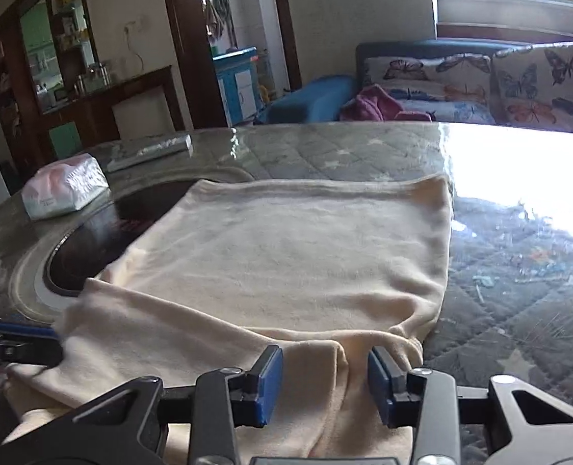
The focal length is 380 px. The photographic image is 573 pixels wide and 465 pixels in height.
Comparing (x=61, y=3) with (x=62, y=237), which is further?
(x=61, y=3)

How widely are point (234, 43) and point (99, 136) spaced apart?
7.924 feet

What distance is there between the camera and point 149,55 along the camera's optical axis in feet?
7.833

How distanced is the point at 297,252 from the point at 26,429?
220mm

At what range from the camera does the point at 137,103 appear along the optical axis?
99.25 inches

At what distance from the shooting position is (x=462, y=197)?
317 millimetres

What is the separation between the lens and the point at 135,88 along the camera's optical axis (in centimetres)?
219.3

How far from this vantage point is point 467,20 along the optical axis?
1.973 metres

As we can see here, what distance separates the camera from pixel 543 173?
334 mm

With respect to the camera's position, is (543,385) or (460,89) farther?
(460,89)

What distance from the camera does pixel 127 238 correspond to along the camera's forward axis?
15.37 inches

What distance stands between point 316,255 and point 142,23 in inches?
107.27

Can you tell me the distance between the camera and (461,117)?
4.598ft

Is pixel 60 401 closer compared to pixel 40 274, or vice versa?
pixel 60 401

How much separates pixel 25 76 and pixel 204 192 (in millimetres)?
4506

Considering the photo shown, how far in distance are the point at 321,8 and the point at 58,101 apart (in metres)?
3.859

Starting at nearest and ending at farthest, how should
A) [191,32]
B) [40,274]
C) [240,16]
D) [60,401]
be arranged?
[60,401], [40,274], [191,32], [240,16]

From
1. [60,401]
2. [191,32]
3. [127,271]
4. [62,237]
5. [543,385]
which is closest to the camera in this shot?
[543,385]

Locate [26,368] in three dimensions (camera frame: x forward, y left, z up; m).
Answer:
(0.199, 0.178, -0.086)

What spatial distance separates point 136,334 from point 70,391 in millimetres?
57

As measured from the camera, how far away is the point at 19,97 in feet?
11.012

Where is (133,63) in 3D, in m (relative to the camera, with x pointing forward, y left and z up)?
(2.473, 1.151, 1.264)

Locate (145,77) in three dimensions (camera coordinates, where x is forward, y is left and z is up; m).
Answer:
(2.243, 0.941, 1.032)
